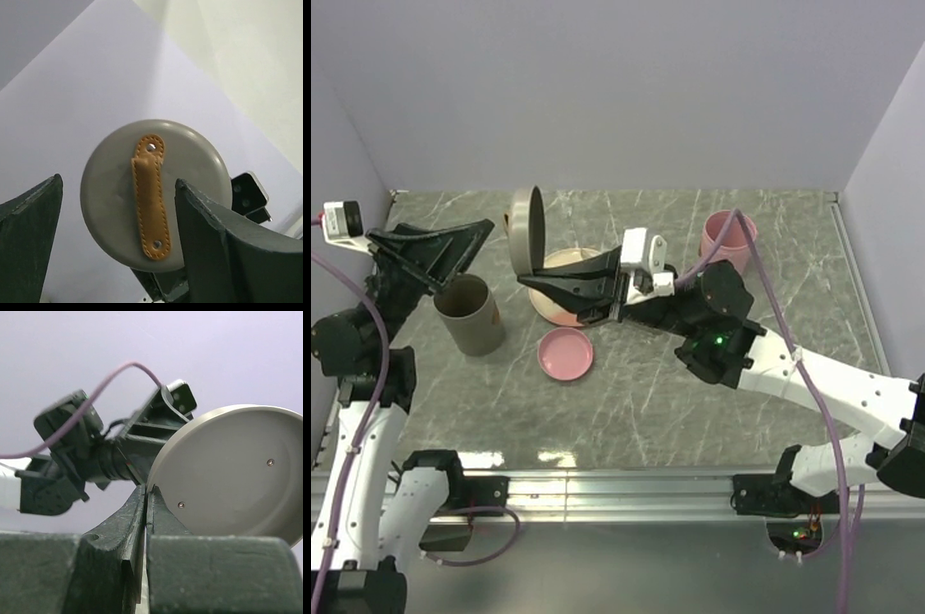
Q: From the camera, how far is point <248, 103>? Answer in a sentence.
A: I'd say 988 mm.
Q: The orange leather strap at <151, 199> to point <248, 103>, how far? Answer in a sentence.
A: The distance is about 903 mm.
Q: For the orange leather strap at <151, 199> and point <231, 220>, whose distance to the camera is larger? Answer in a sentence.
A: I think the orange leather strap at <151, 199>.
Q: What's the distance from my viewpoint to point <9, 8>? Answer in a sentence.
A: That's 698 mm.
